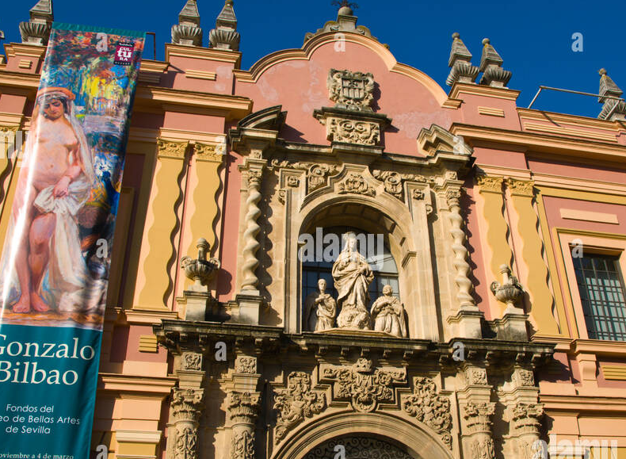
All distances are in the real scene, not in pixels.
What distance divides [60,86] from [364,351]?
291 inches

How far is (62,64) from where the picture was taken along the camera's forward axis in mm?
13087

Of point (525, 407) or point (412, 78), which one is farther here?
point (412, 78)

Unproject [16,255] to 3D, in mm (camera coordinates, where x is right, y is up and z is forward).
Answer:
(-4709, -430, 10866)

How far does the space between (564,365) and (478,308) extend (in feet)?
6.33

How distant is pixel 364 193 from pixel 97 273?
5.46m

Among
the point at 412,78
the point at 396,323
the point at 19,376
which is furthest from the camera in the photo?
the point at 412,78

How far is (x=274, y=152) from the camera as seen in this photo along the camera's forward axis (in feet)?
45.0

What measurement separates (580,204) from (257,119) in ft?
24.0

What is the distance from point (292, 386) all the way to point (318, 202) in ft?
13.1

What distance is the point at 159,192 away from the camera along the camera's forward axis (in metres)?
12.6

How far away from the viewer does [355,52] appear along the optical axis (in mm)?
15846

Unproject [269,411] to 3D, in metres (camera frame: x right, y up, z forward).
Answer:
(-0.71, -2.95, 10.67)

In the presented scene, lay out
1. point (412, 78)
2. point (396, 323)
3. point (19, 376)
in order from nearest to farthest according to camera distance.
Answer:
1. point (19, 376)
2. point (396, 323)
3. point (412, 78)

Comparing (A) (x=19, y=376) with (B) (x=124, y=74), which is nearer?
(A) (x=19, y=376)

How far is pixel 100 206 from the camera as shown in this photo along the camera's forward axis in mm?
11690

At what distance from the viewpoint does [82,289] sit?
10.8 m

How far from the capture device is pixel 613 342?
41.2 ft

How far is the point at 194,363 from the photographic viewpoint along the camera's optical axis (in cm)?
1058

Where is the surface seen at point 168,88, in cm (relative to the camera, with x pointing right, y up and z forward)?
(-289, 281, 1387)

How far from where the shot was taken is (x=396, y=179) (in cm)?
1398

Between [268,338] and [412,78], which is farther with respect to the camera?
[412,78]

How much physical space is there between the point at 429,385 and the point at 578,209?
5.94 meters
